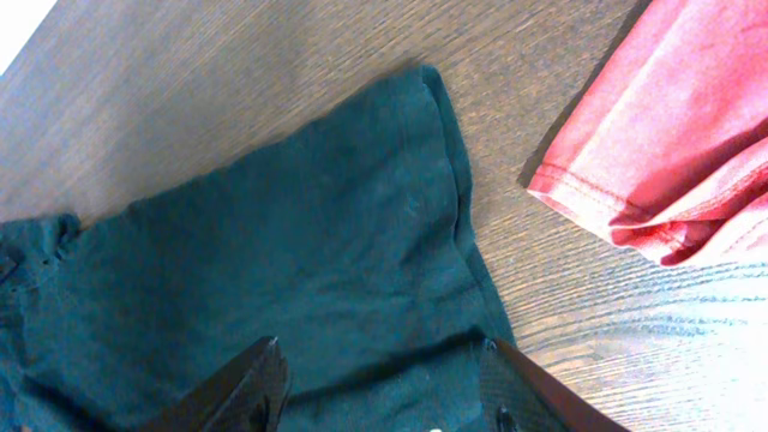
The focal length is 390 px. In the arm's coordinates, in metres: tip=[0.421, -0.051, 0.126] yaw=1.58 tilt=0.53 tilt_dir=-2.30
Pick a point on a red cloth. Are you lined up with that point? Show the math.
Red cloth: at (652, 173)
Going straight down, the gripper lands at: (477, 261)
Error right in the picture ≈ 0.078 m
Error up in the picture ≈ 0.047 m
Picture right, in the arm's axes = (cos(yaw), sin(yaw)) = (cos(1.58), sin(1.58)) = (-0.009, 1.000)
Picture up, in the arm's axes = (-sin(yaw), cos(yaw)) = (-1.000, -0.009)
Move = error right * picture right + error up * picture up = 0.078 * (-0.009, 1.000) + 0.047 * (-1.000, -0.009) = (-0.048, 0.078) m
New position = tip + move = (0.421, -0.051) + (-0.048, 0.078) = (0.373, 0.027) m
Distance to move = sqrt((-0.048)^2 + 0.078^2) = 0.092 m
Lined up (within 0.02 m)? 0.092 >= 0.02, so no
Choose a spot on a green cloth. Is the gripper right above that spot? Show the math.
Green cloth: at (307, 247)
Going straight down, the gripper lands at: (477, 261)
Error right in the picture ≈ -0.111 m
Error up in the picture ≈ 0.000 m
Picture right, in the arm's axes = (cos(yaw), sin(yaw)) = (cos(1.58), sin(1.58)) = (-0.009, 1.000)
Picture up, in the arm's axes = (-sin(yaw), cos(yaw)) = (-1.000, -0.009)
Move = error right * picture right + error up * picture up = -0.111 * (-0.009, 1.000) + 0.000 * (-1.000, -0.009) = (0.001, -0.111) m
New position = tip + move = (0.421, -0.051) + (0.001, -0.111) = (0.422, -0.162) m
Distance to move = sqrt(0.001^2 + (-0.111)^2) = 0.111 m
Lined up (within 0.02 m)? 0.111 >= 0.02, so no
